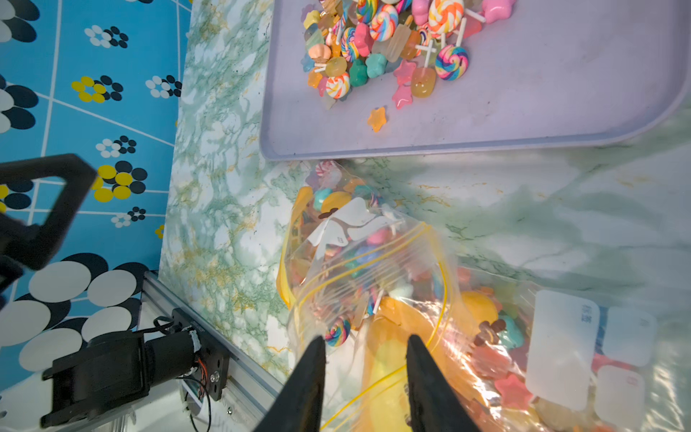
depth at the ziploc bag near (368, 287) (inches) ... 7
depth at the lilac plastic tray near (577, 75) (inches) ... 6
depth at the orange star near (378, 117) (inches) ... 9
